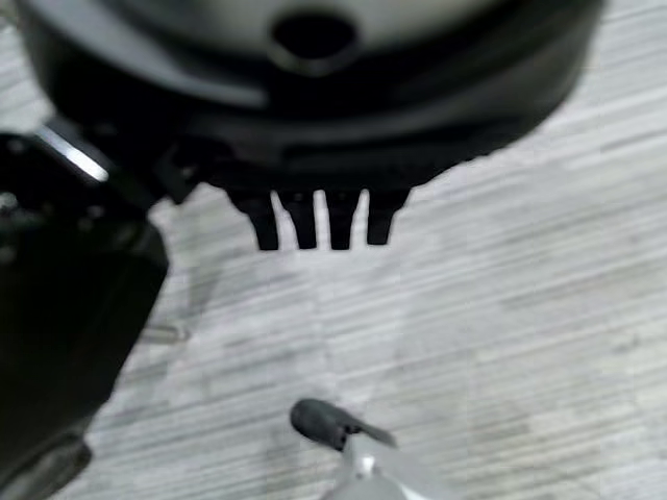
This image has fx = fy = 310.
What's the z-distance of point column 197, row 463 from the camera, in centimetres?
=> 61.2 cm
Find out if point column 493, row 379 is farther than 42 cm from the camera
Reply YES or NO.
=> YES
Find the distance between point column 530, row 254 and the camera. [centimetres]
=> 59.3 cm
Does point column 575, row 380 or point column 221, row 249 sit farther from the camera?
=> point column 221, row 249
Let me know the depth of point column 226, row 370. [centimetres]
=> 64.3 cm
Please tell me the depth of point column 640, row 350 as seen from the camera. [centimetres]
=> 53.2 cm
